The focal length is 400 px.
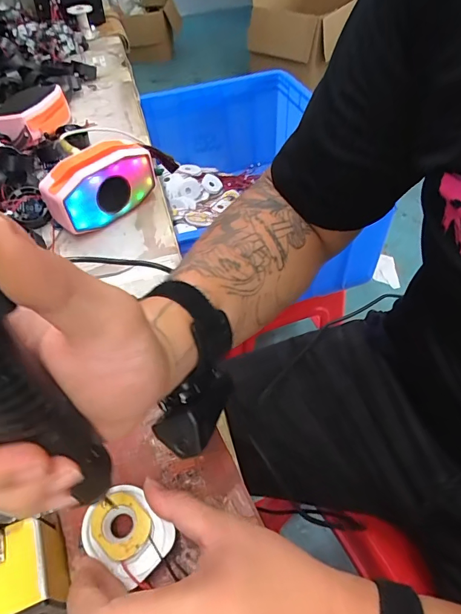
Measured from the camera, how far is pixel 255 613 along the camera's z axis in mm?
197

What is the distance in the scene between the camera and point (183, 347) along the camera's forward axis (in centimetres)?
22.5

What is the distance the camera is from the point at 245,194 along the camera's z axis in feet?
1.115

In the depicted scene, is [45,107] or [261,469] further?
[45,107]

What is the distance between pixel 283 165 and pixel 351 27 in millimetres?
104

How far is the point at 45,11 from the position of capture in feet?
3.220

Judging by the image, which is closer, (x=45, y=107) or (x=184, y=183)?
(x=45, y=107)

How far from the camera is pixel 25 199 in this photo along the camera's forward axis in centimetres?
52.6

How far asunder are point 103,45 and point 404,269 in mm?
1112

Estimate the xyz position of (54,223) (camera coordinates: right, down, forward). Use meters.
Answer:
(-0.243, -0.116, 0.549)

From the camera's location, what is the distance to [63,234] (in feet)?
1.765

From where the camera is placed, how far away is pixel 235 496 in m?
0.292

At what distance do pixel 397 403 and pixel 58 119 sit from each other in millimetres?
686

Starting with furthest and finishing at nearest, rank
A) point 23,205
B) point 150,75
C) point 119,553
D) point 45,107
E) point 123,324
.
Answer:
point 150,75 > point 45,107 > point 23,205 > point 119,553 > point 123,324

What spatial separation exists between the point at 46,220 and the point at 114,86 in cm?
43.0

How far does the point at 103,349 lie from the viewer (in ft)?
0.519

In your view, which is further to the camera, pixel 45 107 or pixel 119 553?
pixel 45 107

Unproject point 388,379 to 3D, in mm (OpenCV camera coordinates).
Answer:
(166, 76, 418)

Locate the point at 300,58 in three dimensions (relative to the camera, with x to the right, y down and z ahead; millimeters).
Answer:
(379, -1336, 2138)

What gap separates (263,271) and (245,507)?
0.172 metres

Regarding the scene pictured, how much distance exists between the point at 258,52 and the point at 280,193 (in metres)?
2.076

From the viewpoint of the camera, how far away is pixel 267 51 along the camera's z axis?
81.30 inches

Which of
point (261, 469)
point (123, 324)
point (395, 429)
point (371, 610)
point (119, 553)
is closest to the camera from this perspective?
point (123, 324)
